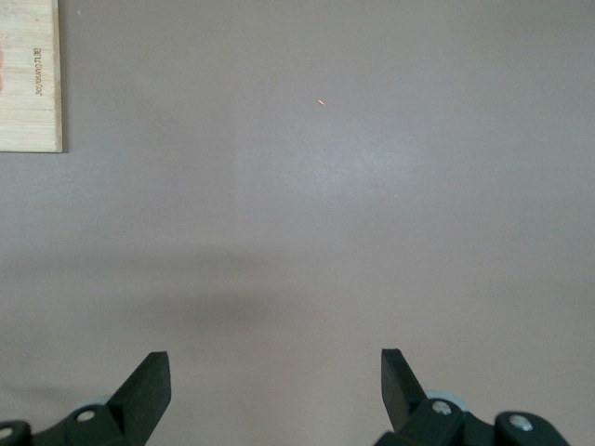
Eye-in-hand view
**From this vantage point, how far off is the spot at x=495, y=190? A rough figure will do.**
60 centimeters

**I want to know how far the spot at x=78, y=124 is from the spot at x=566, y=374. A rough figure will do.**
93 centimeters

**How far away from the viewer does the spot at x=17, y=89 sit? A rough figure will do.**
55 centimeters

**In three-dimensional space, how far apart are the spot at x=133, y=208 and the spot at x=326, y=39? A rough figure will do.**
42 centimeters

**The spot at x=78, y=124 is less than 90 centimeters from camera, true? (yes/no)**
yes

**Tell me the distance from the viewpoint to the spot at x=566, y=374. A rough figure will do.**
63 centimeters

